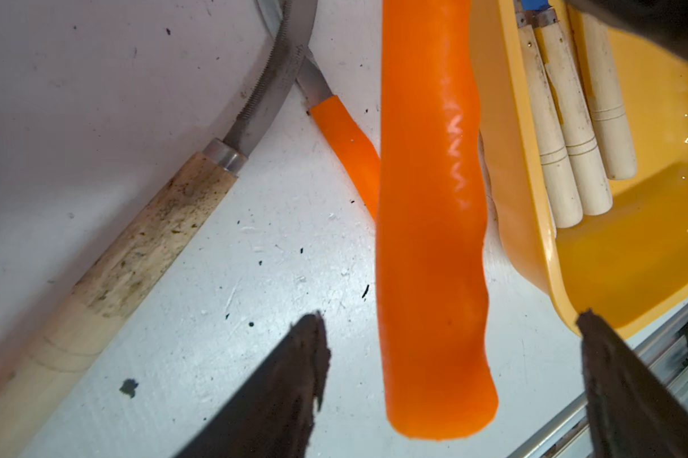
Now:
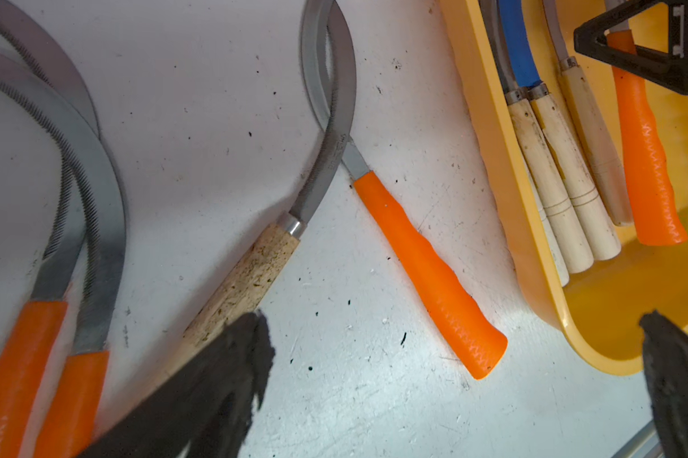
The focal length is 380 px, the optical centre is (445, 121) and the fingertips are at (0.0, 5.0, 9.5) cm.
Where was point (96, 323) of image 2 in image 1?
out of view
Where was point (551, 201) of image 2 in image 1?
[546, 149]
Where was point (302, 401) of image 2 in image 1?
[240, 360]
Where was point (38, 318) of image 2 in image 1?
out of view
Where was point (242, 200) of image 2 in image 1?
[157, 120]
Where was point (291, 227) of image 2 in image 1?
[225, 161]
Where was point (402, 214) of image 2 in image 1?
[372, 151]
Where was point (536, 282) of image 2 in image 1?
[522, 235]
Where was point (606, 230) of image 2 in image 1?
[600, 184]
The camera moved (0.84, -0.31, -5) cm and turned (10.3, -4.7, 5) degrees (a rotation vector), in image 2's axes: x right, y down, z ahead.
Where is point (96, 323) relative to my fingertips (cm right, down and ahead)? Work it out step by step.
Match in image 1: out of view, so can't triangulate
Depth ≈ 18.7 cm
Right of the camera ≈ -17.2 cm
Down from the camera ≈ 9.4 cm
Offset = (right, down, depth) − fingertips = (-17.2, 9.4, 18.7) − (0.0, 5.0, 9.5) = (-17.2, 4.4, 9.2) cm
If I closed now, would that point be between the fingertips? no
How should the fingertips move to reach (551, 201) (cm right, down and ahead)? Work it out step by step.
Match in image 1: (546, 149)
Lens distortion: small
Without the rotation = (546, 149) rotated by (-10.3, 4.7, -5) degrees = (589, 210)
Parallax in x = 589 − 551 = 38 px
Pixels from centre = 589 − 445 = 144 px
Depth = (focal length × move right − pixels from centre × move ahead) / parallax = (380 × 0.84 − 144 × (-5)) / 38 = (319.2 − (-720)) / 38 = 1039.2 / 38 = 27.3 cm
Right of the camera ≈ 7.7 cm
Down from the camera ≈ 5.5 cm
Offset = (right, down, depth) − fingertips = (7.7, 5.5, 27.3) − (0.0, 5.0, 9.5) = (7.7, 0.5, 17.8) cm
If I closed now, would that point be between the fingertips? no
